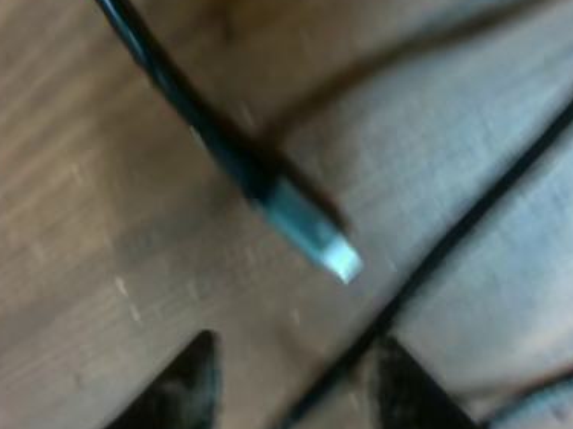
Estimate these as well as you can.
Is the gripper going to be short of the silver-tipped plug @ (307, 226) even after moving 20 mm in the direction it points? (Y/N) Y.
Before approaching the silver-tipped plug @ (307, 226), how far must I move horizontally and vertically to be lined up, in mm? 3 right and 10 up
